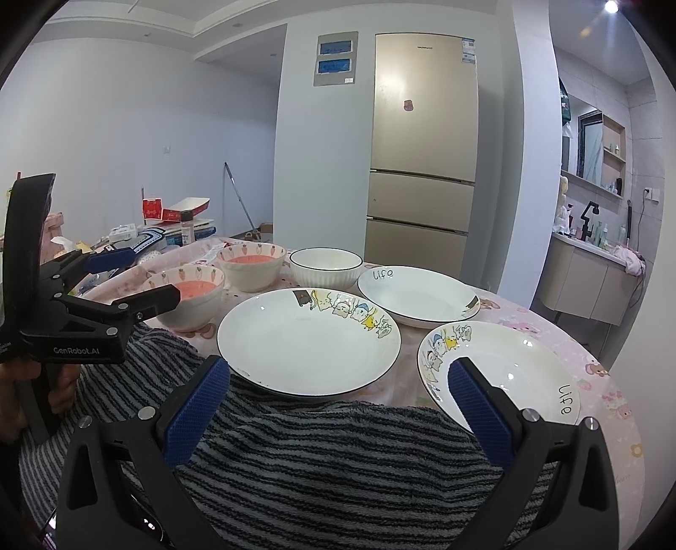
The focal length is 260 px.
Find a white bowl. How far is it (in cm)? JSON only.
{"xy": [329, 262], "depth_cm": 47.1}
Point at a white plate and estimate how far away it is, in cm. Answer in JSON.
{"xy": [301, 342], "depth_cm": 30.2}
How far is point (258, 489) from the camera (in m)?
0.103
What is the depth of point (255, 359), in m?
0.264
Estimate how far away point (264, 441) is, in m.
0.139
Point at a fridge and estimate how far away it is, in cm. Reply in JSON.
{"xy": [426, 108], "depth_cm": 98.6}
